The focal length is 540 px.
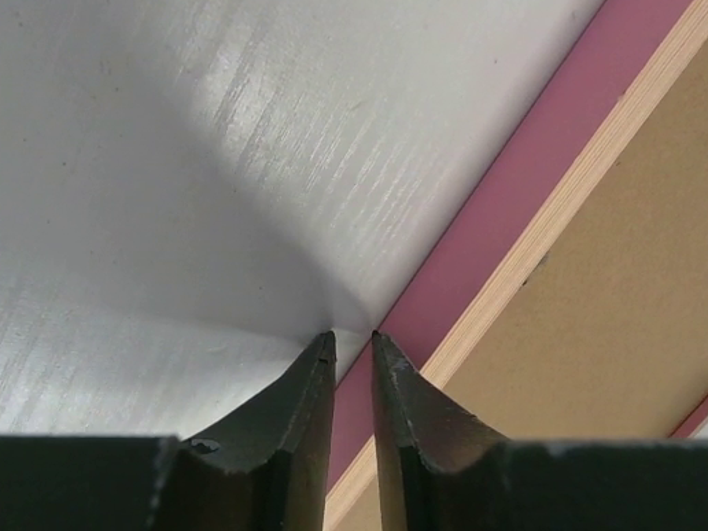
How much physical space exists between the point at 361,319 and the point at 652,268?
0.437 feet

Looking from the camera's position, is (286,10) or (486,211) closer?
(286,10)

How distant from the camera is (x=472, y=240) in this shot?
143 mm

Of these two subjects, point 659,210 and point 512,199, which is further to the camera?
point 659,210

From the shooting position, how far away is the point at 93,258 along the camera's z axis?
0.103 m

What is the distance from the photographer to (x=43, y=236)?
9.7cm

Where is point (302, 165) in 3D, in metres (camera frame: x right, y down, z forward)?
(-0.011, -0.021, 0.115)

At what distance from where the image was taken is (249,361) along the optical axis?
0.138 meters

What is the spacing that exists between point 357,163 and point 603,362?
171mm

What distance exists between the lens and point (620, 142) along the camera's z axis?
5.26 inches

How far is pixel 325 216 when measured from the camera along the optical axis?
0.411 feet

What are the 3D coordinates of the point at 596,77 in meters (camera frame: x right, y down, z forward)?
(0.059, -0.046, 0.131)

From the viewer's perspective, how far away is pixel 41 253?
3.86 inches

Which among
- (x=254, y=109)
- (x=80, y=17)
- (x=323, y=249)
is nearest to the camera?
(x=80, y=17)

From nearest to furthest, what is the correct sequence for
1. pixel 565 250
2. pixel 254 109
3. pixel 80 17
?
1. pixel 80 17
2. pixel 254 109
3. pixel 565 250

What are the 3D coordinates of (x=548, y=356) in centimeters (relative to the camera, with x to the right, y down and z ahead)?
(7.5, 3.5, 20.6)

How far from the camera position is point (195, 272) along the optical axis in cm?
11.6

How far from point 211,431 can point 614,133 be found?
0.113 metres

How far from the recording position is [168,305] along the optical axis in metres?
0.117

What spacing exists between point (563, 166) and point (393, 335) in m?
0.063

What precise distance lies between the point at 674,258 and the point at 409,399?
0.578 ft

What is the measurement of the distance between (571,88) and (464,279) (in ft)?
0.179
